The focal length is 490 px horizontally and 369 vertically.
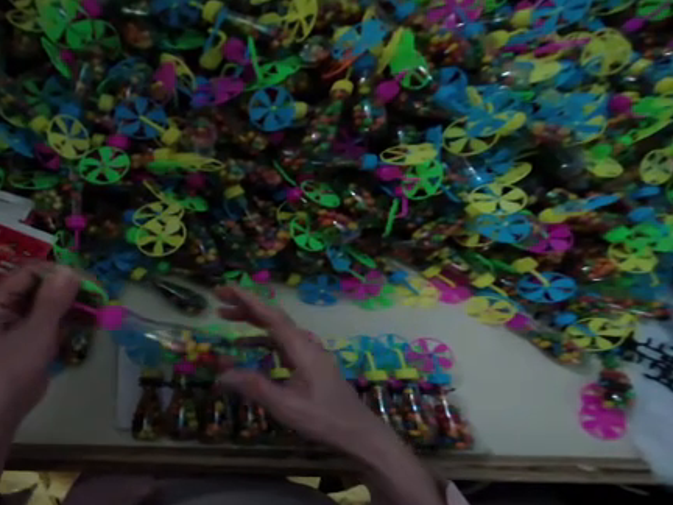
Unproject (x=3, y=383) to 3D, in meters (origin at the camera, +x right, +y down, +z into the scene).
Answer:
(-0.172, 0.089, 0.216)

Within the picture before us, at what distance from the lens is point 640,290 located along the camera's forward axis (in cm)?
63.4

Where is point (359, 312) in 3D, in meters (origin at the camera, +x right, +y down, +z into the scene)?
(0.020, 0.080, 0.523)

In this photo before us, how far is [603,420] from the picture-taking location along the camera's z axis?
22.42 inches

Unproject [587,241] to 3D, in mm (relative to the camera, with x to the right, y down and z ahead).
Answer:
(241, -7, 639)

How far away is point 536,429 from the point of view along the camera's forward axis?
0.537 m

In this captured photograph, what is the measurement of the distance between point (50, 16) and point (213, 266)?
30.3 cm

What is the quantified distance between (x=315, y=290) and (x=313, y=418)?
9.18 inches

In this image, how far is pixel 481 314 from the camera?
563 millimetres

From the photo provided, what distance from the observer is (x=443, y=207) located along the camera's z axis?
53.9 cm

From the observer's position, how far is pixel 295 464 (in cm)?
41.5

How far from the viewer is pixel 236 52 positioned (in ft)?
1.452

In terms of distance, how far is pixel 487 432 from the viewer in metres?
0.521

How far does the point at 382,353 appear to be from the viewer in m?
0.476
